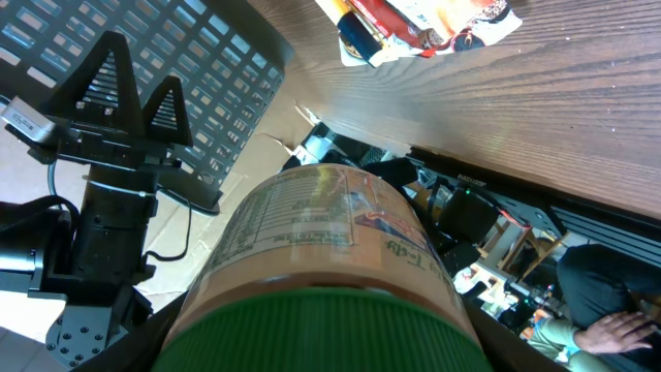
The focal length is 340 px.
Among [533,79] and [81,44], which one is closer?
[533,79]

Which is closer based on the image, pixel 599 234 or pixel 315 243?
pixel 315 243

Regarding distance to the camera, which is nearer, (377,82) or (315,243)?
(315,243)

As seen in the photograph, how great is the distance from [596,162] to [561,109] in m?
0.06

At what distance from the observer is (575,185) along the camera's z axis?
0.31 m

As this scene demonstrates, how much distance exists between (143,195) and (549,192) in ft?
1.35

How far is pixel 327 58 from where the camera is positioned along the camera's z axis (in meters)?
0.45

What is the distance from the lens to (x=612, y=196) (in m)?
0.29

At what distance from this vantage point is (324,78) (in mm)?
539

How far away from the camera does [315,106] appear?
0.78m

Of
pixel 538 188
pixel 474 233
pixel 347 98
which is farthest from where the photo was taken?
pixel 347 98

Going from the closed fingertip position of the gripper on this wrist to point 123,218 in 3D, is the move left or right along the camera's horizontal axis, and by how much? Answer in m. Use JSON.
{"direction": "left", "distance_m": 0.179}

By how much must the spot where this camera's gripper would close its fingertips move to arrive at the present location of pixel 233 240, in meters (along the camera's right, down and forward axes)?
(-0.022, -0.022, -0.016)

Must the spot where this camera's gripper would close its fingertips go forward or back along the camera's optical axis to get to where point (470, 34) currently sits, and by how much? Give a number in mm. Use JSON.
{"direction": "forward", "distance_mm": 106}

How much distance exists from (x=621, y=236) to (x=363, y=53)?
28.4cm

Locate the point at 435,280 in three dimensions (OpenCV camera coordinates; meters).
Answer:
(0.022, 0.020, 0.069)

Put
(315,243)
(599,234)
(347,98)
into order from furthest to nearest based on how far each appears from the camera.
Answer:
(347,98) > (599,234) > (315,243)

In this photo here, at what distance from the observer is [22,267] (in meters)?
0.27

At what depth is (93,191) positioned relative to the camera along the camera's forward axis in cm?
28.6

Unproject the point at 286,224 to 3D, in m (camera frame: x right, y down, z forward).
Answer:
(-0.009, 0.009, 0.075)

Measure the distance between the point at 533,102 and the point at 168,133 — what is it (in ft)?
1.14

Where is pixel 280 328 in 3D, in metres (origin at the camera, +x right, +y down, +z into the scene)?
(-0.007, 0.023, 0.053)

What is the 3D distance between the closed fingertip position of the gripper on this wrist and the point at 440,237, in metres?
0.35

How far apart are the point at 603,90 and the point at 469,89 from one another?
0.351ft

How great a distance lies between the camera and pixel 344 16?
0.699 feet

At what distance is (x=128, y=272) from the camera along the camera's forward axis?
0.992 ft

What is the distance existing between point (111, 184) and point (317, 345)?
11.80 inches
